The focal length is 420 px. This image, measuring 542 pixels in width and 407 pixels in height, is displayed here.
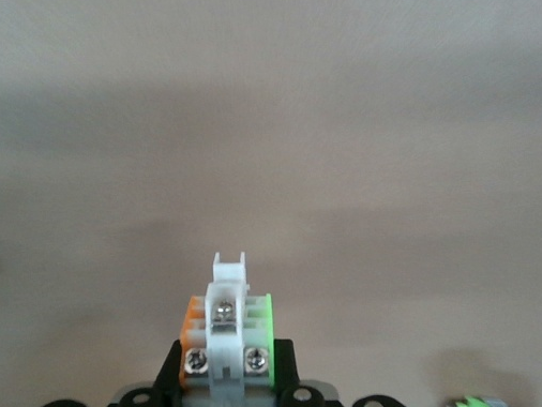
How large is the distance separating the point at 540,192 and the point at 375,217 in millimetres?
85

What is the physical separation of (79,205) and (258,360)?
0.131 meters

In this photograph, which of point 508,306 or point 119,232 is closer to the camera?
point 119,232

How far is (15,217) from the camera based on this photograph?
208 millimetres

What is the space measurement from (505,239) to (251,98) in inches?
6.04

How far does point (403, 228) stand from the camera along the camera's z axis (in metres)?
0.219

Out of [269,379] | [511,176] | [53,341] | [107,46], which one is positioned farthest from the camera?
[53,341]

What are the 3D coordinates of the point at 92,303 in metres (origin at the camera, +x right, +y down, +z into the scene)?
(-0.100, 0.056, 0.228)

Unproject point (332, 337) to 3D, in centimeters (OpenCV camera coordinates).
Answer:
(3.6, 7.8, 24.2)

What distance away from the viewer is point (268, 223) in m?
0.215

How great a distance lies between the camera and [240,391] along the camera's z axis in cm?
12.6

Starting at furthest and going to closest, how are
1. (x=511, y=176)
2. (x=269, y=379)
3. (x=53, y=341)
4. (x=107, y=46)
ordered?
(x=53, y=341), (x=511, y=176), (x=107, y=46), (x=269, y=379)

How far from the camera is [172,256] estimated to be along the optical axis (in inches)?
8.63

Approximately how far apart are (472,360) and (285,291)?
125 mm

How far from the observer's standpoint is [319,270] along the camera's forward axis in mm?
225

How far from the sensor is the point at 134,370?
0.804 ft

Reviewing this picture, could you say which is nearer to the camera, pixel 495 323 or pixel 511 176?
pixel 511 176

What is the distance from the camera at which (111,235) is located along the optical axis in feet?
0.700

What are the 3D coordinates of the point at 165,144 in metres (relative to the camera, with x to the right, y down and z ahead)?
(-0.051, -0.028, 0.198)

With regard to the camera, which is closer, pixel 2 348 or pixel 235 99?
pixel 235 99

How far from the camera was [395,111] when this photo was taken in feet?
0.646

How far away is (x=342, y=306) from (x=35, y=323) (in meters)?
0.175

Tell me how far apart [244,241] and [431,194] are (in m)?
0.098
